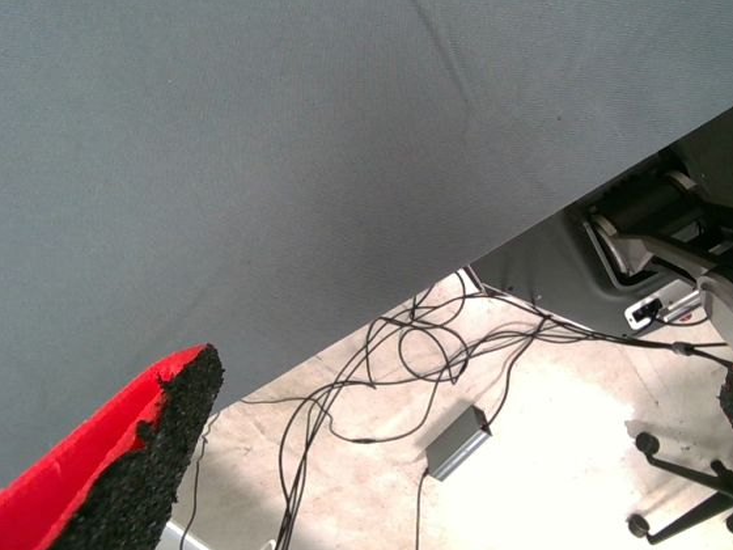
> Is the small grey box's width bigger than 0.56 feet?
No
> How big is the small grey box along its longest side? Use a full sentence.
The object referred to as the small grey box is roughly 0.8 feet long.
